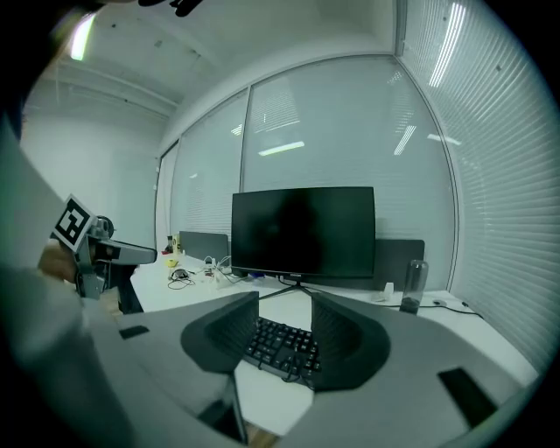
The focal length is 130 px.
**Figure out the depth difference between the monitor at (302, 232) and the closer spot at pixel (206, 312)
I need it in mm. Tell me briefly.**
By about 448 mm.

**What distance separates the keyboard at (282, 346) from the camera? I need it in mm. Tell me briefly.**
Maybe 245 mm.

**Am I right that the spot at pixel (216, 119) is closer to the camera than the spot at pixel (276, 336), or not?**
No.

**How far is the spot at pixel (199, 142) beyond the spot at pixel (291, 325) as seen from the camera? I need it in mm. Tell me briefly.**
The spot at pixel (199, 142) sits 805 mm further back.

**How far away does the spot at pixel (377, 301) sit from the point where this was shot? I need it in mm. Tell me briefly.**
Close to 416 mm.

**Could you estimate how far the spot at pixel (272, 206) is from the camera? I need it in mm. Tell me briefly.**
About 545 mm.

**Find the real distance, not the image one, between the spot at pixel (272, 206) and the spot at pixel (216, 119). I need it in mm. Tell me briefly.**
Somewhere around 1293 mm.

**Let me check the distance from the monitor at (302, 232) to the keyboard at (282, 346). I need it in mm. Tell me briefly.**
That's roughly 375 mm.

